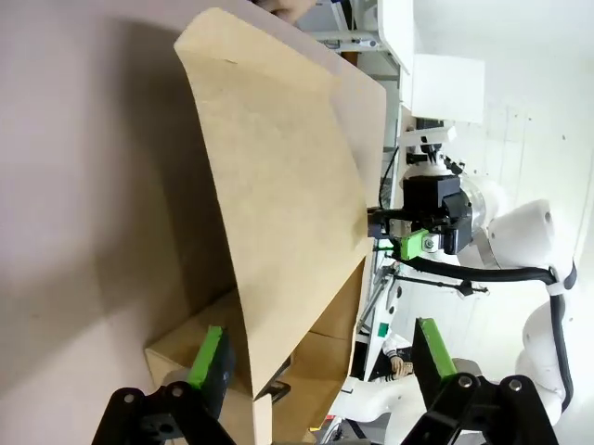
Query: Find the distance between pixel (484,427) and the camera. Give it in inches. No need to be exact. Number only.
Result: 3
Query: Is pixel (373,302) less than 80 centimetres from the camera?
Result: No.
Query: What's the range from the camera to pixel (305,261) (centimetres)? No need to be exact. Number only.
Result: 21
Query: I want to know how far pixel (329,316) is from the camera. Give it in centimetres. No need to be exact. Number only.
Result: 41
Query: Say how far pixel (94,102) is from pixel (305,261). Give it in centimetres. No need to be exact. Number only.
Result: 15
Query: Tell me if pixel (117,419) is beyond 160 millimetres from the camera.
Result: No.
